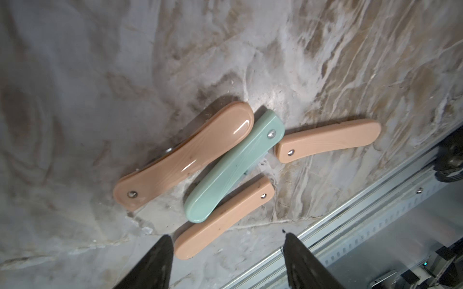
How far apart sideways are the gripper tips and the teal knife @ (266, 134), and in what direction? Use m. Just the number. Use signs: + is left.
-0.025
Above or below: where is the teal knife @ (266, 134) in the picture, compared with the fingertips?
above
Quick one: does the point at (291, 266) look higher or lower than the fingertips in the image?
lower
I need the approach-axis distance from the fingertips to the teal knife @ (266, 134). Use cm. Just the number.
3.9
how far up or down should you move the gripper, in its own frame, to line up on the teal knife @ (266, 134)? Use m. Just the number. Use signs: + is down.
-0.047
